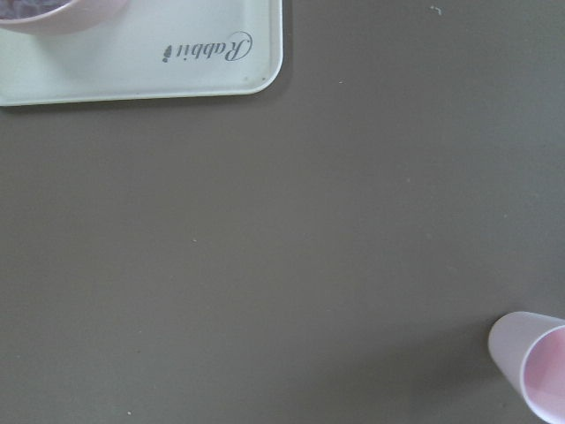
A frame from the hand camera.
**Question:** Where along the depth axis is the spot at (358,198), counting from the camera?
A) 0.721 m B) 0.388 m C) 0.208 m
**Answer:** B

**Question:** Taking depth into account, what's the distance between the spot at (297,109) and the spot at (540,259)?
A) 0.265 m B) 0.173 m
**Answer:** A

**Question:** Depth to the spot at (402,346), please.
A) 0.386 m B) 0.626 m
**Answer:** A

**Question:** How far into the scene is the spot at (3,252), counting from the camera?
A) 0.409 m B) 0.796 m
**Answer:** A

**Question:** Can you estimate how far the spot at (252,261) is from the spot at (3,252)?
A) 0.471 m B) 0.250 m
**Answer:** B

